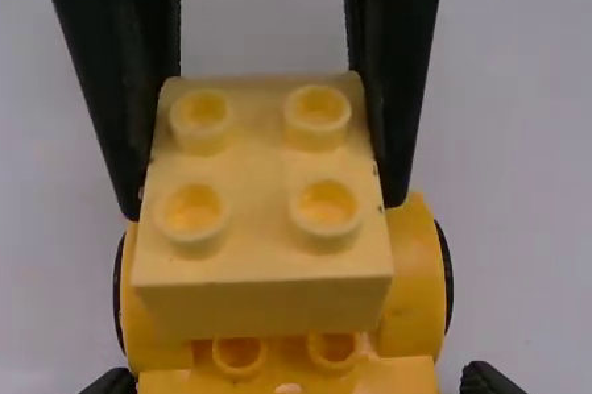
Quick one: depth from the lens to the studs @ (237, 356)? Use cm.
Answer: 8.3 cm
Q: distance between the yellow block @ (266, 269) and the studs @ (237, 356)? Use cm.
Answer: 2.7 cm
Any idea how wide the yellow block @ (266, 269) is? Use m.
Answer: 0.032 m
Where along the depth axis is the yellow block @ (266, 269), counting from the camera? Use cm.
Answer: 6.3 cm
